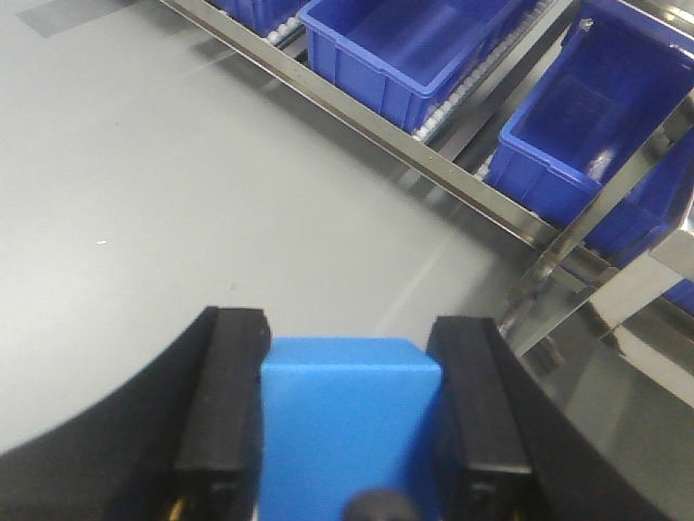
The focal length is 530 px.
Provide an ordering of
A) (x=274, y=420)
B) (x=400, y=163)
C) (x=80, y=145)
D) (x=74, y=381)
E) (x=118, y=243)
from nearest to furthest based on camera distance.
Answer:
(x=274, y=420) → (x=74, y=381) → (x=118, y=243) → (x=80, y=145) → (x=400, y=163)

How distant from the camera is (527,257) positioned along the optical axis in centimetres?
133.7

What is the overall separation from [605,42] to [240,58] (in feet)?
3.079

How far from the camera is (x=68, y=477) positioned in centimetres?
6.5

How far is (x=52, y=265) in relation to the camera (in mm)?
1130

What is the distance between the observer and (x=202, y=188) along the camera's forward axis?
129.6cm

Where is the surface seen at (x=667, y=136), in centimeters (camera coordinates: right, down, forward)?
(46.0, -14.1, 75.4)

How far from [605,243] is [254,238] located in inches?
29.25

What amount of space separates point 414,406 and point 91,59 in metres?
1.581

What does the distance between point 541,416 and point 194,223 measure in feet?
3.969

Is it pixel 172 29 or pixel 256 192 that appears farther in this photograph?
pixel 172 29

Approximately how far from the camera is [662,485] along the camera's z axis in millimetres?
1105

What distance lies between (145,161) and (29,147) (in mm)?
263

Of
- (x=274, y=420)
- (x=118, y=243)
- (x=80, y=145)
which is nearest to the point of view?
(x=274, y=420)

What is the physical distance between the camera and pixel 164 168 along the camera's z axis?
1.305 m

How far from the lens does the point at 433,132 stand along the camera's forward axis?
1220 mm

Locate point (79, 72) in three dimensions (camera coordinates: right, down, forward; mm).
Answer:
(-671, -432, 1417)

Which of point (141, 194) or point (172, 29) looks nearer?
point (141, 194)

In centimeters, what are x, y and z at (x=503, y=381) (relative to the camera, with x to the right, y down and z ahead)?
(3.1, 2.7, 10.0)

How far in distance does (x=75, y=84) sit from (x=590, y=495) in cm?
156.0

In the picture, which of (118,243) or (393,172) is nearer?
(118,243)

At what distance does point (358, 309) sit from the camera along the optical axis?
1197mm

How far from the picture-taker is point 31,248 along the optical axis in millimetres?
1143
